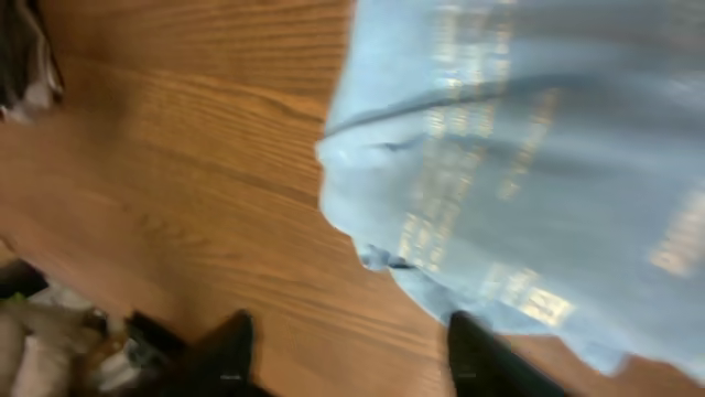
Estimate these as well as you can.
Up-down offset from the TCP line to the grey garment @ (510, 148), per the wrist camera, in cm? 1.5 up
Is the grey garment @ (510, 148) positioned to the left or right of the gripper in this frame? right
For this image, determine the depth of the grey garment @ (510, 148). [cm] 19.2
